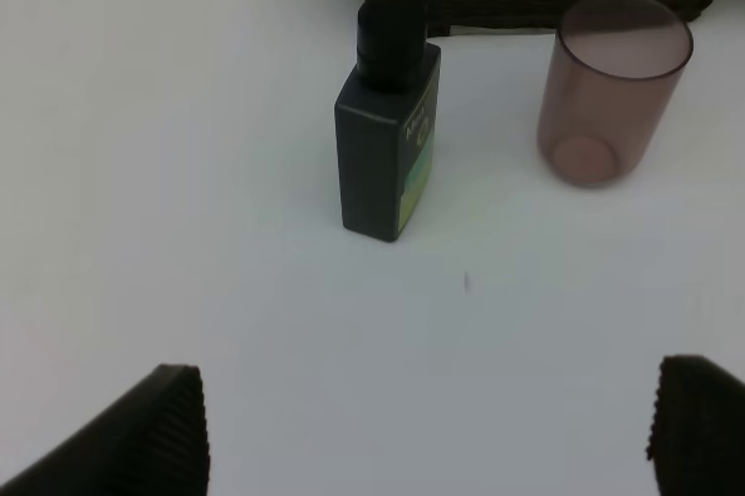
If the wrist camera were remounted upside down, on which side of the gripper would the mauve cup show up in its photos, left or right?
left
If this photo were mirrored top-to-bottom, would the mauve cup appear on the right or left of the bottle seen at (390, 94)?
right
